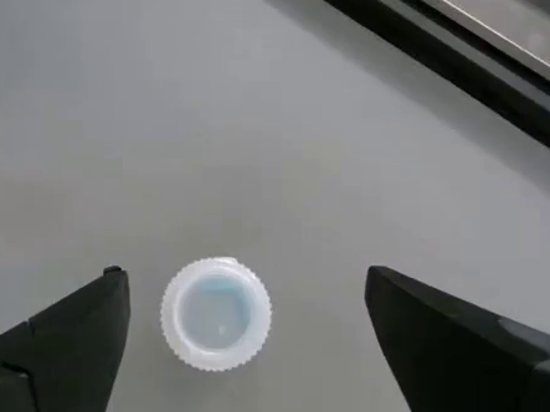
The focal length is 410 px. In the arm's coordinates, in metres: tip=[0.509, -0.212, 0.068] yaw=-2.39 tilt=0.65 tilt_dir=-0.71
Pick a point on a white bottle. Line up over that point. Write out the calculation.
White bottle: at (215, 314)
Spot straight below the gripper: (258, 292)
Offset right in the picture ≈ -0.013 m
Offset up in the picture ≈ -0.006 m
Picture right, in the arm's axes = (cos(yaw), sin(yaw)) = (cos(-2.39), sin(-2.39)) = (-0.731, -0.683)
Picture up, in the arm's axes = (-sin(yaw), cos(yaw)) = (0.683, -0.731)
Move = offset right * picture right + offset up * picture up = -0.013 * (-0.731, -0.683) + (-0.006) * (0.683, -0.731) = (0.005, 0.013) m
Goal = tip + move = (0.509, -0.212) + (0.005, 0.013) = (0.514, -0.199) m
Distance to move = sqrt(0.005^2 + 0.013^2) = 0.014 m
Lined up before moving (within 0.02 m)? 0.014 < 0.02, so yes
